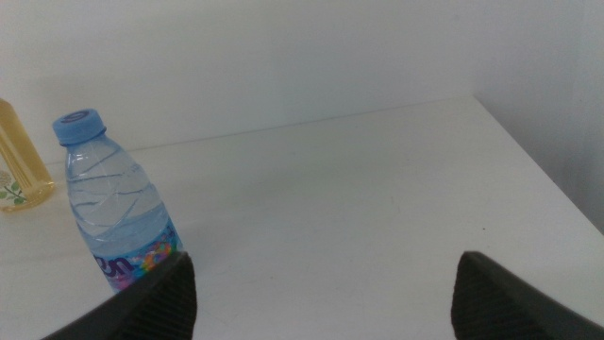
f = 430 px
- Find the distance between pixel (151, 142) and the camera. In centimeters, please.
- about 66.9 centimeters
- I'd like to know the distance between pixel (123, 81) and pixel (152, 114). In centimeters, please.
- about 6.1 centimeters
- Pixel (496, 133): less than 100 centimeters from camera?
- yes
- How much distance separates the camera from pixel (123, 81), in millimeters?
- about 618 millimeters
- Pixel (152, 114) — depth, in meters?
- about 0.644 meters
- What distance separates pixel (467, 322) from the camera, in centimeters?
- about 11.0 centimeters
